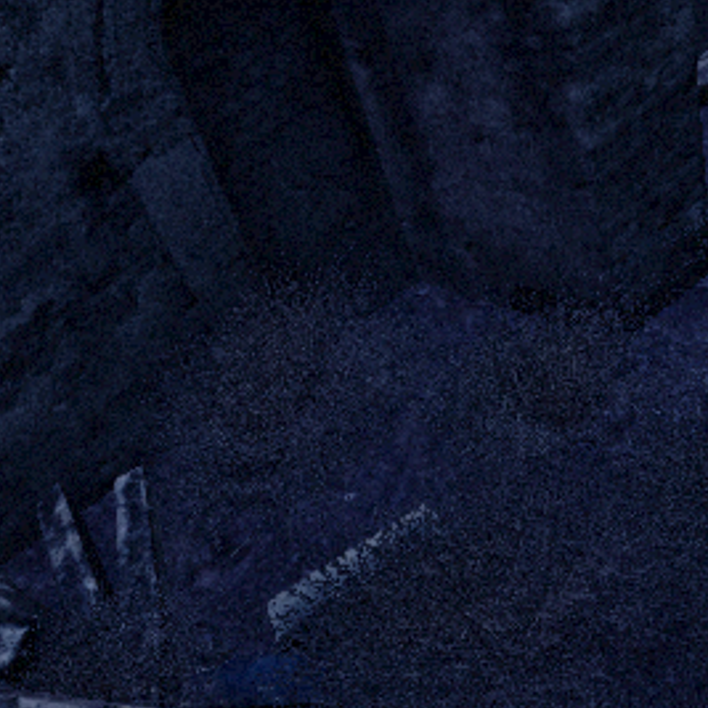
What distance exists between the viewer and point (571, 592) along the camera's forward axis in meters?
2.47

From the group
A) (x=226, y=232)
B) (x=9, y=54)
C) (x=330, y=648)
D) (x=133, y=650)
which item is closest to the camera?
(x=330, y=648)

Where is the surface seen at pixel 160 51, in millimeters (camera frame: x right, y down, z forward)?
(-855, -1264, 3965)

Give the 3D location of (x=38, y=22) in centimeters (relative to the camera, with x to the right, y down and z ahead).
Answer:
(-128, -129, 367)

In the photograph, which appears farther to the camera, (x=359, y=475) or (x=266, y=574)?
(x=359, y=475)

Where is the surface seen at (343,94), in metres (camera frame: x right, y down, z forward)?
(-0.07, -1.22, 4.50)

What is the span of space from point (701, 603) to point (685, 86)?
85.2 inches

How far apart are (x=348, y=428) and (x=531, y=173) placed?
1296 millimetres

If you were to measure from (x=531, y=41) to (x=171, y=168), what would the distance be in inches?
65.4

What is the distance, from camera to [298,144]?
4419 mm

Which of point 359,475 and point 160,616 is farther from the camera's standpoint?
point 359,475

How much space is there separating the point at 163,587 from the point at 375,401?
1.21m

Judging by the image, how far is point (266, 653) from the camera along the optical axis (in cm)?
272

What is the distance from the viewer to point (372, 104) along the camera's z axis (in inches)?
177

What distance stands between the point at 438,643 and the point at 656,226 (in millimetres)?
2242

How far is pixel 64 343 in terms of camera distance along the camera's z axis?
3.98 meters

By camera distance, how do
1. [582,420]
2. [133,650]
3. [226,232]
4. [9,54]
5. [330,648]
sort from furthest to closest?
[226,232] > [9,54] > [582,420] > [133,650] > [330,648]

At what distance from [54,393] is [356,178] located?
1896mm

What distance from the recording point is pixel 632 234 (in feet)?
12.1

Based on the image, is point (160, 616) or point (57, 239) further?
point (57, 239)

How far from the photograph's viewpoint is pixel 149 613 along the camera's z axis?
3106mm

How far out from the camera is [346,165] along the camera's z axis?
459 cm

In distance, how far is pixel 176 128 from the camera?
13.4ft
